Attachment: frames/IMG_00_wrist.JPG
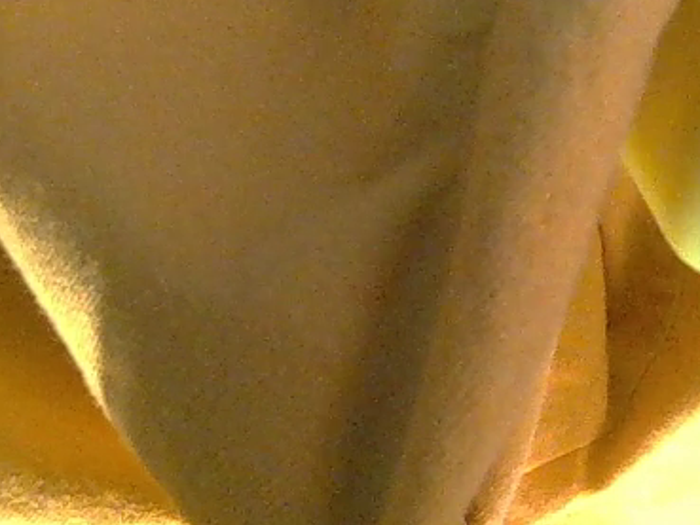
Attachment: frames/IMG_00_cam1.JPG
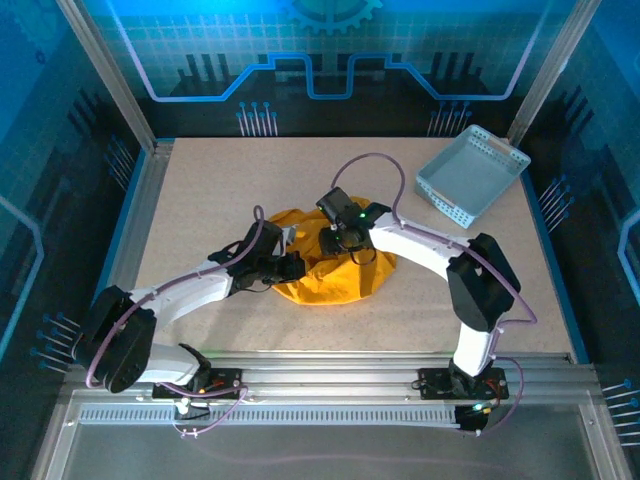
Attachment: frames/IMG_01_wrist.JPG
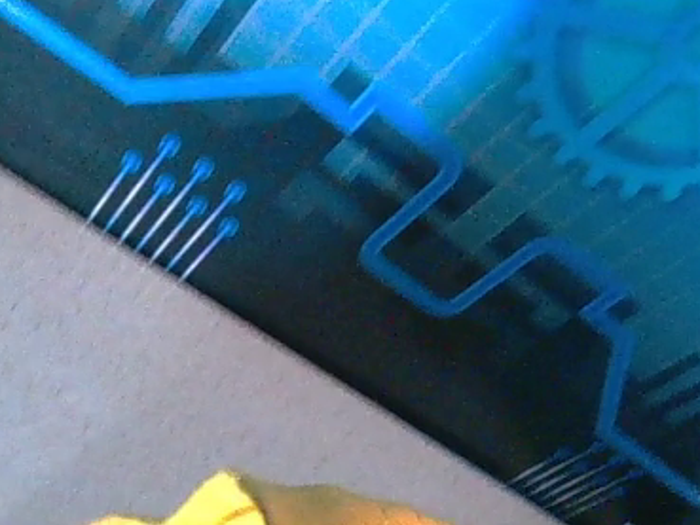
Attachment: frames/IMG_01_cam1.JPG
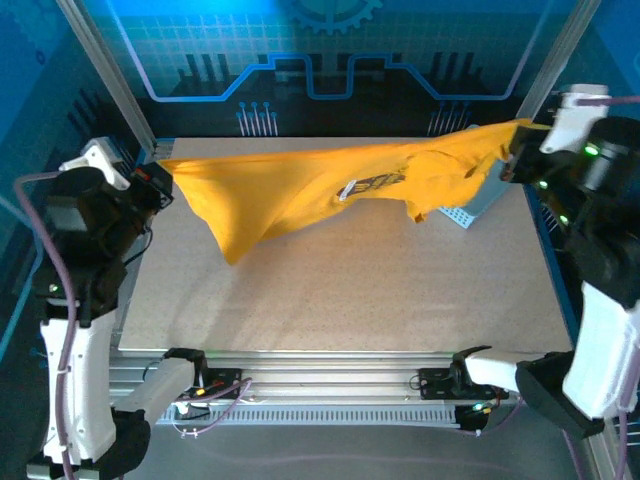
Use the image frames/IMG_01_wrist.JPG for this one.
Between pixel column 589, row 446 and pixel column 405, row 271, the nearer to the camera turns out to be pixel column 405, row 271.
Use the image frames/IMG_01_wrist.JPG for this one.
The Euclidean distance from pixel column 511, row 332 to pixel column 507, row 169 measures 20.1 cm.
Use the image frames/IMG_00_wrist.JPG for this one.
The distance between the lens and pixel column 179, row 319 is 8.2 cm.
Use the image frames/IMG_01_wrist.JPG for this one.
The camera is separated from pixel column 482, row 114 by 63.5 cm.
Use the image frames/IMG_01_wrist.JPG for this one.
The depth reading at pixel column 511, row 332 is 78.7 cm.
